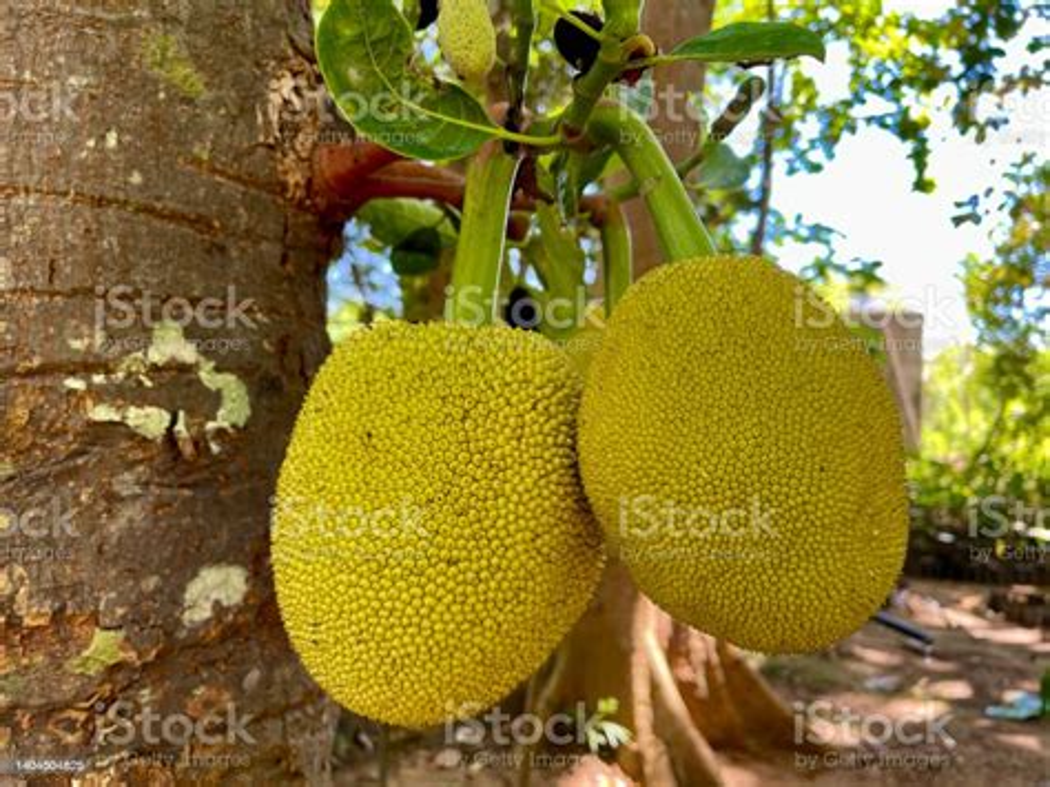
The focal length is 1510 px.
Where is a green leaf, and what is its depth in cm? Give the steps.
Position in the image: (752, 43)
Edges: (661, 58), (820, 41)
Size in the image = sqrt((820 - 661)^2 + (58 - 41)^2) = 160 px
Actual size ≈ 10.9 cm
Distance from the camera = focal length * actual size / size in the image = 1510 * 10.9 / 160 = 102.9 cm
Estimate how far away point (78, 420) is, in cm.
98.3
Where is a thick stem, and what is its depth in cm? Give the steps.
Position in the image: (484, 238)
Edges: (470, 322), (497, 142)
Size in the image = sqrt((497 - 470)^2 + (322 - 142)^2) = 182 px
Actual size ≈ 13.6 cm
Distance from the camera = focal length * actual size / size in the image = 1510 * 13.6 / 182 = 112.8 cm
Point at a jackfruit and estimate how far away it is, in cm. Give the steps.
Position in the image: (433, 519)
Edges: (402, 723), (464, 329)
Size in the image = sqrt((464 - 402)^2 + (723 - 329)^2) = 399 px
Actual size ≈ 26.1 cm
Distance from the camera = focal length * actual size / size in the image = 1510 * 26.1 / 399 = 98.8 cm
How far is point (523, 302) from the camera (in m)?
1.401
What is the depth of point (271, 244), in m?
1.107
